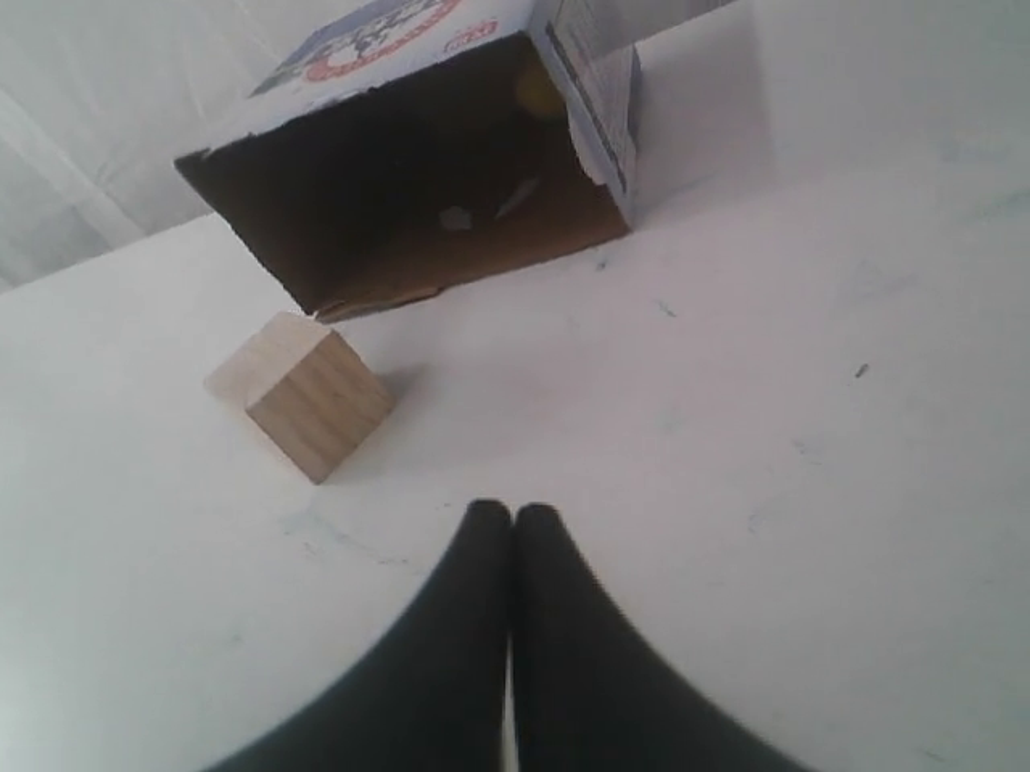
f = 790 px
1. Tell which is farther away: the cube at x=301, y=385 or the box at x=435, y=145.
the box
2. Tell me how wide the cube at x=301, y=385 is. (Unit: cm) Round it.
approx. 8 centimeters
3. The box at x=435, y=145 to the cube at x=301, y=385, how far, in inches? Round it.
approx. 13 inches
